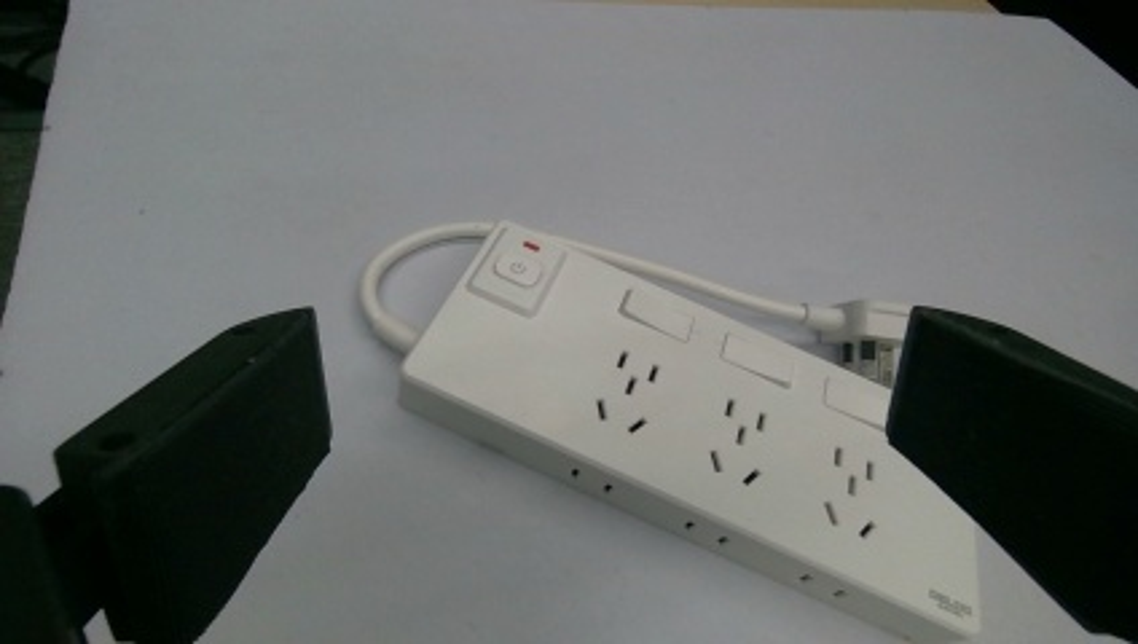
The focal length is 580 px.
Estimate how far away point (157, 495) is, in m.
0.058
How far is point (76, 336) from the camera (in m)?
0.208
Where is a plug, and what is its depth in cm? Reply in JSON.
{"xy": [870, 331], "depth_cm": 25.0}
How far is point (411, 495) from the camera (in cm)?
20.2
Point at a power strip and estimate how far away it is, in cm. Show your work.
Location: (653, 403)
Edge pixels: (443, 306), (972, 549)
Size in pixels = √((972 - 443)² + (549 - 306)²) = 582 px
Actual size ≈ 21.2 cm
Distance = focal length · actual size / size in pixels = 580 · 21.2 / 582 = 21.1 cm
